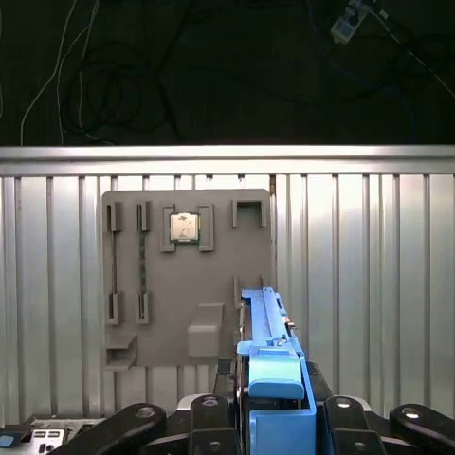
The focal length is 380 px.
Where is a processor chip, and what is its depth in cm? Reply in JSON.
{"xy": [184, 223], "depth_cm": 45.0}
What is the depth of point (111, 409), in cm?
46.9
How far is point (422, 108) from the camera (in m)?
1.333
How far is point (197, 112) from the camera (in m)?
1.305
